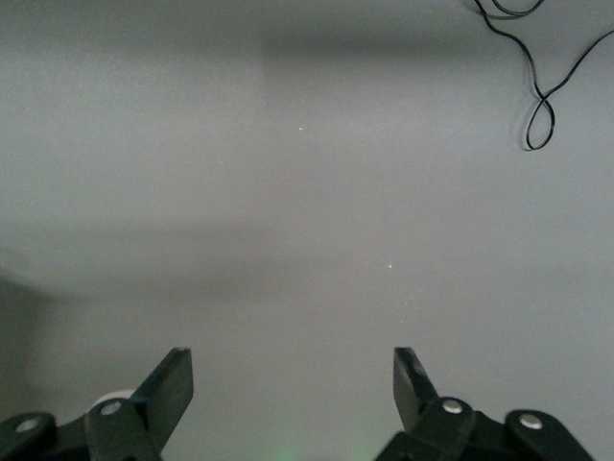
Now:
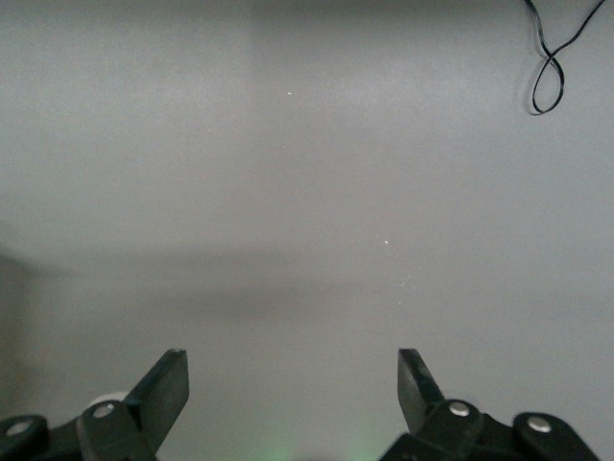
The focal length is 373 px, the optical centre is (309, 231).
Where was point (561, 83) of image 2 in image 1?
[552, 122]
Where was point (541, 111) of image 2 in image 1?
[533, 148]
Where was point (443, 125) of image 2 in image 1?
[444, 159]
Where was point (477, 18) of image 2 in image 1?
[477, 61]
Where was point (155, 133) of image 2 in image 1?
[167, 164]
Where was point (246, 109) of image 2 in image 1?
[256, 142]
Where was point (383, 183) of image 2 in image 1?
[387, 213]
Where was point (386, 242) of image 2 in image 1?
[388, 267]
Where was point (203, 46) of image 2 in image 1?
[215, 81]
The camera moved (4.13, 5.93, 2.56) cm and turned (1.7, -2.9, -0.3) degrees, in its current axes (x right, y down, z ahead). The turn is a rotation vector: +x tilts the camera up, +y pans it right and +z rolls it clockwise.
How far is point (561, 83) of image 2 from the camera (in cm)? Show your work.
Match in image 1: (552, 122)
Lens distortion: small
Without the rotation = (552, 122) rotated by (-1.7, 2.9, 0.3) degrees = (578, 132)
Shift in y = 132 - 83 = 49 px
Pixels from centre = 132 - 231 = -99 px
Depth = (focal length * move down - pixels from centre * move ahead) / shift = (373 * 5.93 - (-99) * 2.56) / 49 = (2211.89 - (-253.44)) / 49 = 2465.33 / 49 = 50.3 cm
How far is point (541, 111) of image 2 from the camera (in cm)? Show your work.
Match in image 1: (533, 148)
Lens distortion: small
Without the rotation = (533, 148) rotated by (-1.7, 2.9, 0.3) degrees = (558, 158)
Shift in y = 158 - 111 = 47 px
Pixels from centre = 158 - 231 = -73 px
Depth = (focal length * move down - pixels from centre * move ahead) / shift = (373 * 5.93 - (-73) * 2.56) / 47 = (2211.89 - (-186.88)) / 47 = 2398.77 / 47 = 51.0 cm
